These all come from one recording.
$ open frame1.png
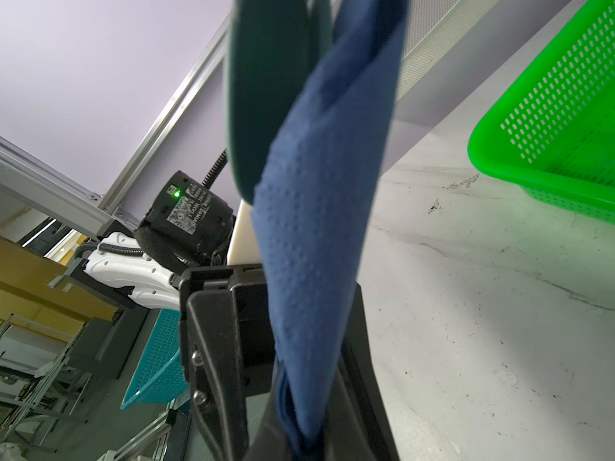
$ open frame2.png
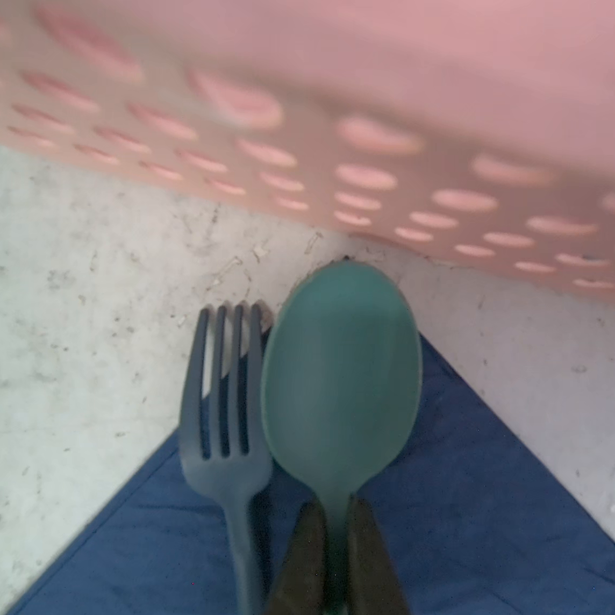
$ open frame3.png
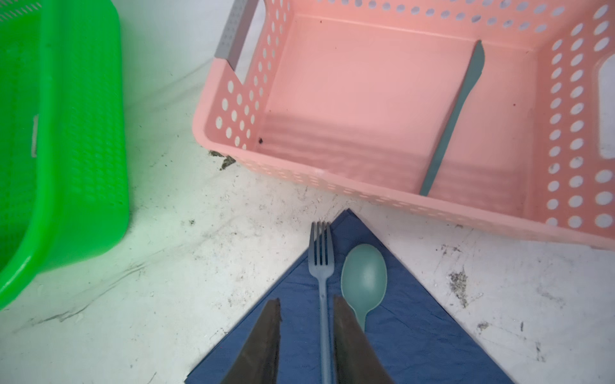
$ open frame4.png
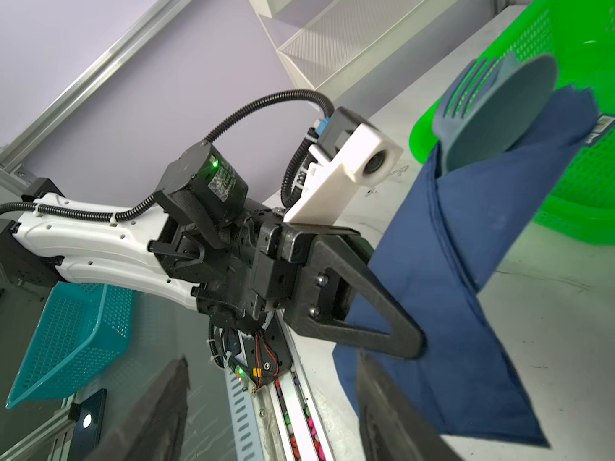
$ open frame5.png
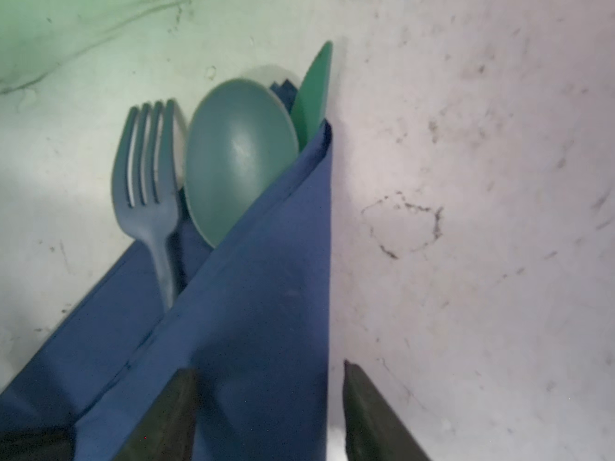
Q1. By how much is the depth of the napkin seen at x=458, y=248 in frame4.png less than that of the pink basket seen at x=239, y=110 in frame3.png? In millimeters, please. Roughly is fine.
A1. 69mm

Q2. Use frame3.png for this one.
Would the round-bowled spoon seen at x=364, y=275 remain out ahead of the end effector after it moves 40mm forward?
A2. yep

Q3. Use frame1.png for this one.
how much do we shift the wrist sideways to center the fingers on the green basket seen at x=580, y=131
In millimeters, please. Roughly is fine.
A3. 341mm right

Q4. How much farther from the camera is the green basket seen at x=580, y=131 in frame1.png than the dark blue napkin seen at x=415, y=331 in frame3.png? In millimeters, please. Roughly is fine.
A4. 133mm

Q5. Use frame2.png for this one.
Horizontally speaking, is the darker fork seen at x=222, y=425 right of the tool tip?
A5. nope

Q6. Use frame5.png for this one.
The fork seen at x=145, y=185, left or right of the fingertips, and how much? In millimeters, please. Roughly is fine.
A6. 39mm left

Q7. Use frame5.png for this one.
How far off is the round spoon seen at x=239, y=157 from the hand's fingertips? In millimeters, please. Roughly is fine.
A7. 64mm

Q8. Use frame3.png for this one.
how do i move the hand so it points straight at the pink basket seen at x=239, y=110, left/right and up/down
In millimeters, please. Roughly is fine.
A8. 53mm left, then 58mm up

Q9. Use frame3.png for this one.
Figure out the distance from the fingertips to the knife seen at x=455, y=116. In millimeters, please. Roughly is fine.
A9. 228mm

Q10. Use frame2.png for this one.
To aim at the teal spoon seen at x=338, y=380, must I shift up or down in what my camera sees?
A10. up

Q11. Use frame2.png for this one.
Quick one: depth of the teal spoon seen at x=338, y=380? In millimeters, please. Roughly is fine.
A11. 87mm

